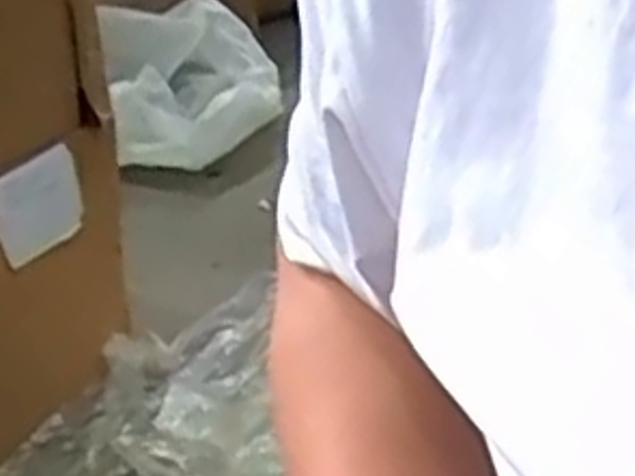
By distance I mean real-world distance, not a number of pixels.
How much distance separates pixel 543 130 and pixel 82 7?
996 millimetres

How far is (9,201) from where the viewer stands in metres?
1.130

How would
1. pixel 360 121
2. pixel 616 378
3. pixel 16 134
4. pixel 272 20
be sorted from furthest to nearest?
pixel 272 20
pixel 16 134
pixel 360 121
pixel 616 378

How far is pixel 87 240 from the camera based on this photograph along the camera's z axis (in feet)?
4.021

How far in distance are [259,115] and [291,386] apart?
1432 mm

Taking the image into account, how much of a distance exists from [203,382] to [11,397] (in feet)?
0.654

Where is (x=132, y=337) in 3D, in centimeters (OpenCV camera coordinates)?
(-18.7, 10.0, 129.9)

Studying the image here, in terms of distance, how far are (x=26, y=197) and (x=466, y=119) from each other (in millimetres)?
946

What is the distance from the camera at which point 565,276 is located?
0.229 meters

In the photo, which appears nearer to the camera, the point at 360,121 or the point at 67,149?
the point at 360,121

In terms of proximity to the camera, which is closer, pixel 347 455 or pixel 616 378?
pixel 616 378

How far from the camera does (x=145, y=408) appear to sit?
1261mm

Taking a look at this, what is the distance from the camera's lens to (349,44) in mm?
282

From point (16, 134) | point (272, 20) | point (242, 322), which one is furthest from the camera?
point (272, 20)

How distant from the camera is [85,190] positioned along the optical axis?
1.205m

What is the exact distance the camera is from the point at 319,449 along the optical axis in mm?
374

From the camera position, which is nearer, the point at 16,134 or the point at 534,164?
the point at 534,164

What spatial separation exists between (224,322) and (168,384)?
145 millimetres

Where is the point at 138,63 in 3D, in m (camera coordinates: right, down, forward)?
(-0.246, -0.240, 1.776)

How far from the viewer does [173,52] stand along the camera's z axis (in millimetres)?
1857

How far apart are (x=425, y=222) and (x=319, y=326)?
0.468ft

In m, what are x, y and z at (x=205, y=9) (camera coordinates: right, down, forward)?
(-0.166, -0.338, 1.916)

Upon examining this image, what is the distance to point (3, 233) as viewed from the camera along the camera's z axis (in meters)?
1.128
